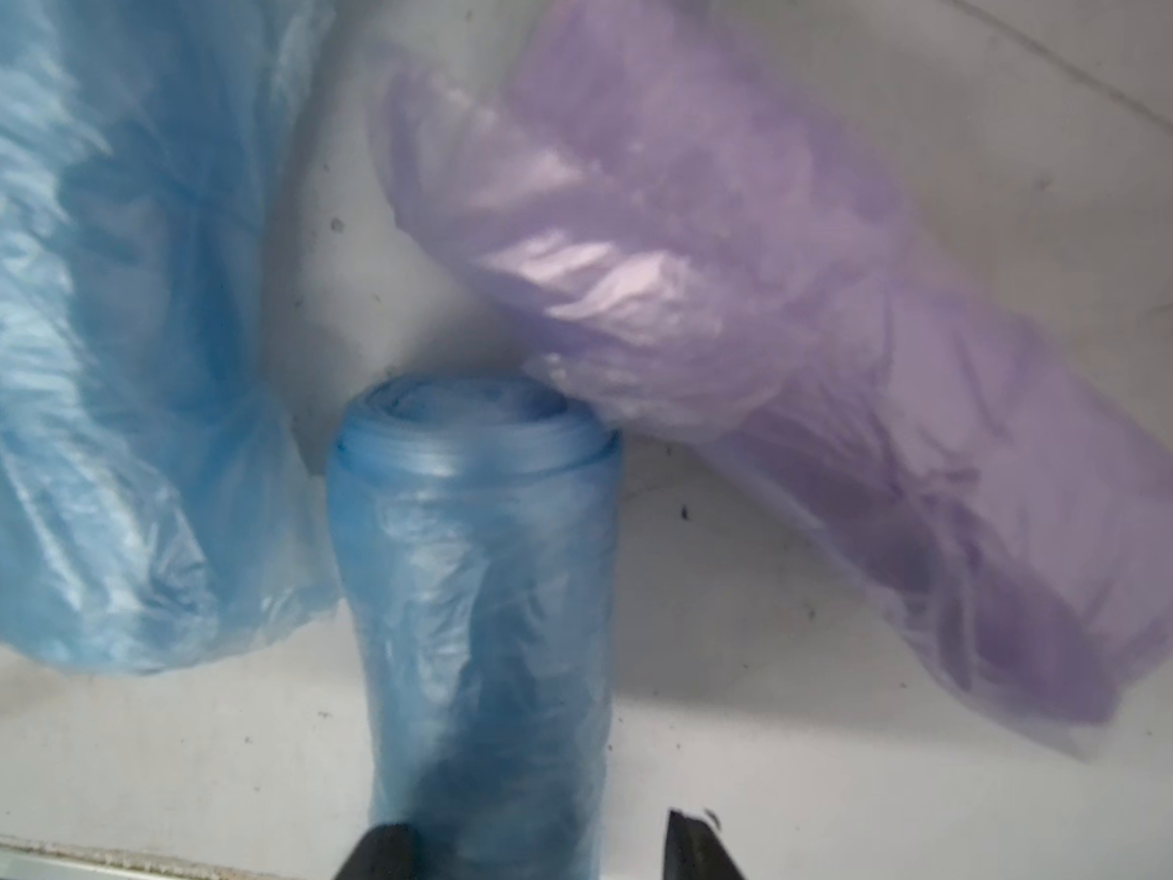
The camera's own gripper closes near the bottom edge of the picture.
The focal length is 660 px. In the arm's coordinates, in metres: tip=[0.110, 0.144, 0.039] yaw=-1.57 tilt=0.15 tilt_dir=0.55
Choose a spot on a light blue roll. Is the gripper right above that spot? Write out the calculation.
Light blue roll: pixel (70, 48)
Where the gripper would land: (539, 861)
Offset right in the picture ≈ -0.044 m
Offset up in the picture ≈ 0.094 m
Picture right, in the arm's axes = (cos(yaw), sin(yaw)) = (cos(-1.57), sin(-1.57)) = (0.001, -1.000)
Picture up, in the arm's axes = (-sin(yaw), cos(yaw)) = (1.000, 0.001)
Move = offset right * picture right + offset up * picture up = -0.044 * (0.001, -1.000) + 0.094 * (1.000, 0.001) = (0.094, 0.044) m
Goal = tip + move = (0.110, 0.144) + (0.094, 0.044) = (0.204, 0.188) m
Distance to move = sqrt(0.094^2 + 0.044^2) = 0.104 m
Lined up (within 0.02 m)? 0.104 >= 0.02, so no
